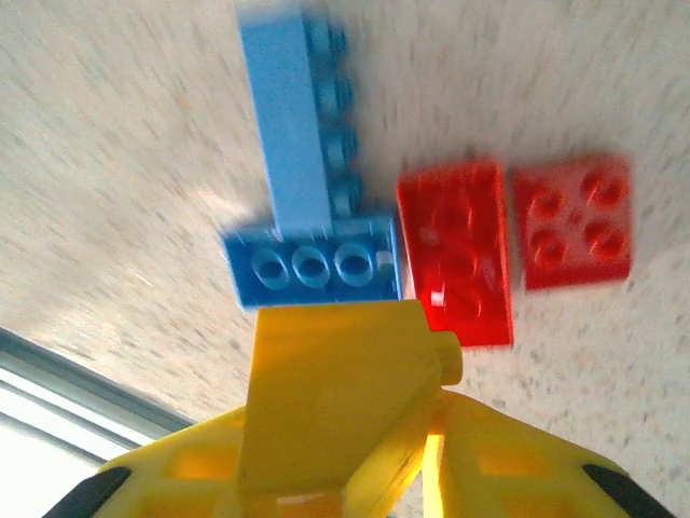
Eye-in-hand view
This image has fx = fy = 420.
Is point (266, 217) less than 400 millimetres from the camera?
Yes.
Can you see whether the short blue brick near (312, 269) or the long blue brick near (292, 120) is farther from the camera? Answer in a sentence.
It would be the short blue brick.
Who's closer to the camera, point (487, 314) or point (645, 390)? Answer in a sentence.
Point (487, 314) is closer.
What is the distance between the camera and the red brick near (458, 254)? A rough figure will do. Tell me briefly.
Looks like 138 millimetres.
